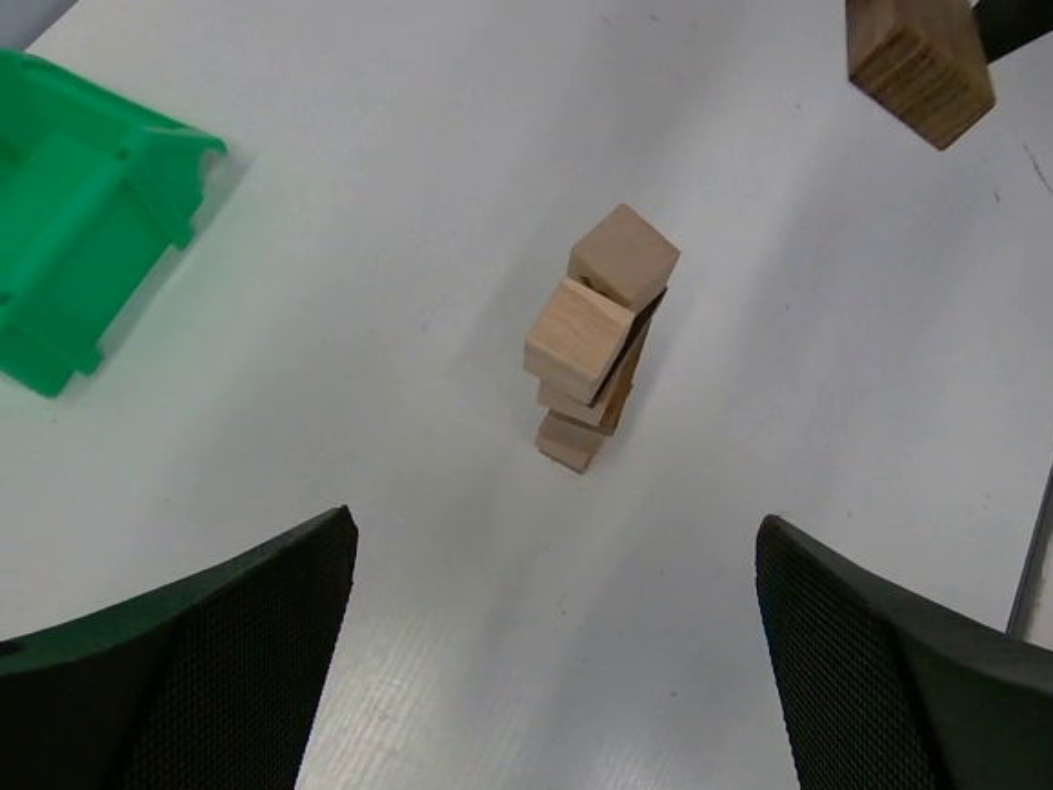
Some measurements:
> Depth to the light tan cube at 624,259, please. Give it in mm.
265 mm
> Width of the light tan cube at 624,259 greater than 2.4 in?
no
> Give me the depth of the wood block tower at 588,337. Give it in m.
0.253 m
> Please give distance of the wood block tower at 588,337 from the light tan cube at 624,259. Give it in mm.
36 mm
